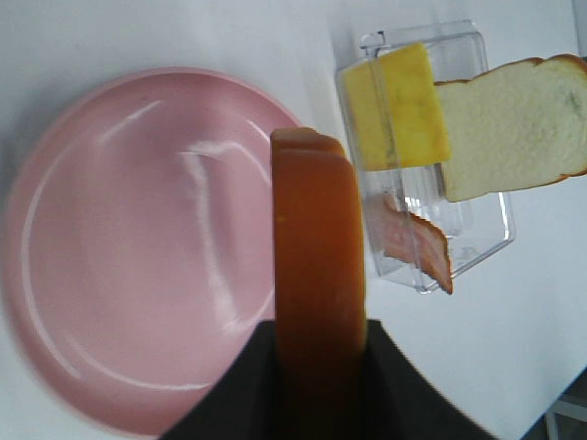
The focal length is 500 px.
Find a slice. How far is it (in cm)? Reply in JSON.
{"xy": [527, 123], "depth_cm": 40.4}
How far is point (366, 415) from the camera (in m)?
0.104
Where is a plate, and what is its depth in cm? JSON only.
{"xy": [138, 256], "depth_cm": 29.6}
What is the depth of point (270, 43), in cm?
36.1
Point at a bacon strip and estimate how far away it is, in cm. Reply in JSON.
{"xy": [391, 227], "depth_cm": 39.4}
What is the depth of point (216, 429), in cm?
7.4
